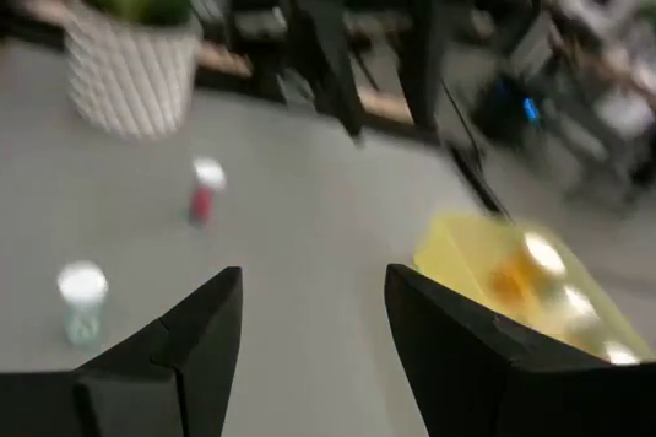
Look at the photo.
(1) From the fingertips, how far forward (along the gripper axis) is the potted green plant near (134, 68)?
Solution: ~32.3 centimeters
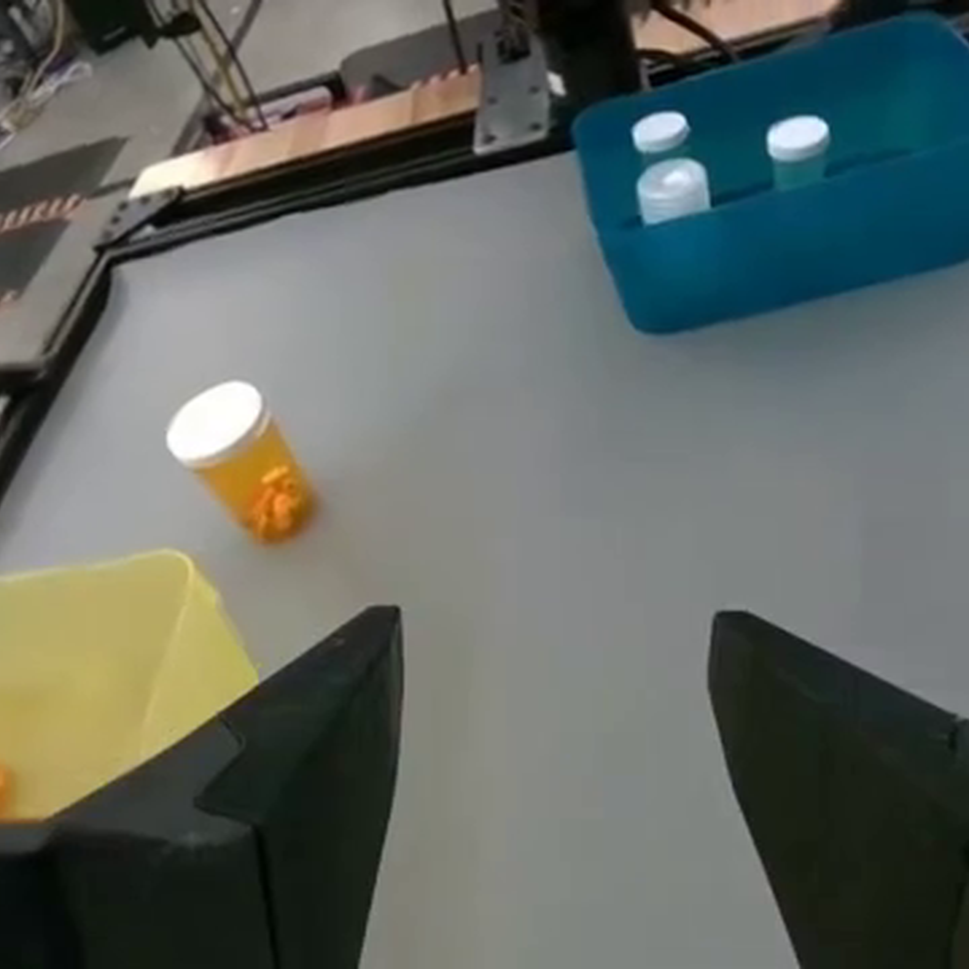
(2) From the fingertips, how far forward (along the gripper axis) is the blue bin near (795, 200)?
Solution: ~30.6 centimeters
